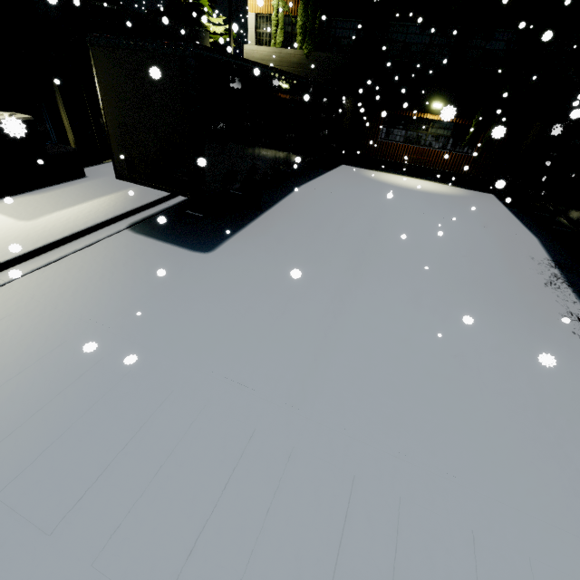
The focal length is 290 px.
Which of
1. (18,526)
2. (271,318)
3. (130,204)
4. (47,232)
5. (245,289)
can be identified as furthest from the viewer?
(130,204)

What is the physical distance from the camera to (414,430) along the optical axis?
4.25 metres

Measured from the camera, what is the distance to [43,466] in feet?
11.4

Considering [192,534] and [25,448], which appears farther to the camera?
[25,448]

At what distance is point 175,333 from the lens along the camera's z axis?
209 inches

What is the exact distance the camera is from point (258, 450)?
382 centimetres

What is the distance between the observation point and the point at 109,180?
10.4 meters

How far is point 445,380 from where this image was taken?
5.04 m

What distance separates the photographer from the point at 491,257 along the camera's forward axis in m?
8.99

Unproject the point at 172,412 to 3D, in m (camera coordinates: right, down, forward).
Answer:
(-1.67, 1.74, 4.12)

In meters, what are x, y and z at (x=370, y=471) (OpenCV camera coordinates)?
(1.04, 2.35, 3.75)

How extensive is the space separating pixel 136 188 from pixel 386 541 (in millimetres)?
11280

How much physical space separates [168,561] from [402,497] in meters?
2.69

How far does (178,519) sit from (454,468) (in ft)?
11.5

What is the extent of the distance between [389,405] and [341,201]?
355 inches

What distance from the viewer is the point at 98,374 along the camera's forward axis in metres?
4.50

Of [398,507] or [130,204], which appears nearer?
[398,507]

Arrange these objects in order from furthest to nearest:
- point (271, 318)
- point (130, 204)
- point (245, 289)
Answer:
1. point (130, 204)
2. point (245, 289)
3. point (271, 318)

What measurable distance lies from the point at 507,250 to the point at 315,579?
10429 millimetres

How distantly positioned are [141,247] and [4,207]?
4.31 meters

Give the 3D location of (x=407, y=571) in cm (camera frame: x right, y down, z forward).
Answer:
(123, 294, 303)

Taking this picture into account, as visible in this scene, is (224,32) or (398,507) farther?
(224,32)

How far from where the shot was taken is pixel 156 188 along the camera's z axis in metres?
7.03
